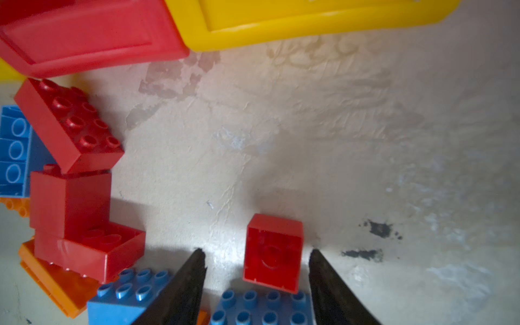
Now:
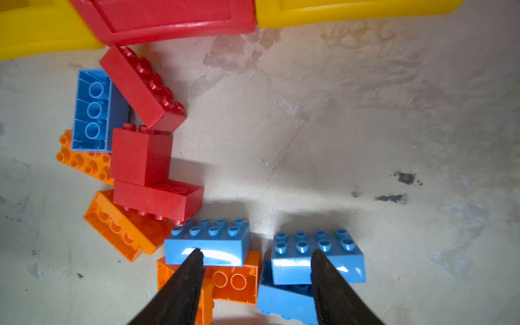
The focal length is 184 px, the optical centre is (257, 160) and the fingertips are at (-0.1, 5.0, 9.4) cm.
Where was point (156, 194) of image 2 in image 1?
[76, 249]
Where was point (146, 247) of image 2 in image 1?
[69, 309]
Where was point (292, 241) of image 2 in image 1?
[237, 308]
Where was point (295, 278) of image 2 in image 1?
out of view
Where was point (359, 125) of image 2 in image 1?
[317, 161]
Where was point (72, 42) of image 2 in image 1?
out of view
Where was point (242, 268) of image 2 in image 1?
out of view
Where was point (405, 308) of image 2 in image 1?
out of view
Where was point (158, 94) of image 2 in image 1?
[77, 132]
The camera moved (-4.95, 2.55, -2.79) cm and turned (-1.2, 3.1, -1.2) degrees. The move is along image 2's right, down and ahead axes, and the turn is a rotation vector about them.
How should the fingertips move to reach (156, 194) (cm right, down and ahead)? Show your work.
In image 1: (76, 249)
Lens distortion: small
Corrected for the turn = (76, 249) rotated by (1.2, -3.1, 1.2) degrees = (55, 245)
Shift in x = 55 - 156 = -101 px
Pixels from centre = 55 - 257 = -202 px
Depth = (focal length * move right - pixels from centre * move ahead) / shift = (184 * (-4.95) - (-202) * (-2.79)) / (-101) = (-910.8 - 563.58) / (-101) = -1474.38 / (-101) = 14.6 cm
Right of the camera = (x - centre x) * depth / focal length = (156 - 257) * 14.6 / 184 = -8.0 cm
Down from the camera = (y - centre y) * depth / focal length = (194 - 160) * 14.6 / 184 = 2.7 cm
Offset = (right, down, depth) - fingertips = (-8.0, 2.7, 14.6) - (-0.1, 5.0, 9.4) = (-7.9, -2.3, 5.2) cm
Between the fingers? no
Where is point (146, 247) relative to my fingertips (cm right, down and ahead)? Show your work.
In image 1: (69, 309)
Lens distortion: small
Corrected for the turn = (69, 309) rotated by (1.2, -3.1, 1.2) degrees = (48, 307)
Shift in x = 48 - 146 = -98 px
Pixels from centre = 48 - 257 = -209 px
Depth = (focal length * move right - pixels from centre * move ahead) / shift = (184 * (-4.95) - (-209) * (-2.79)) / (-98) = (-910.8 - 583.11) / (-98) = -1493.91 / (-98) = 15.2 cm
Right of the camera: about -9.1 cm
Down from the camera: about 6.8 cm
Offset = (right, down, depth) - fingertips = (-9.1, 6.8, 15.2) - (-0.1, 5.0, 9.4) = (-9.0, 1.8, 5.8) cm
Between the fingers? no
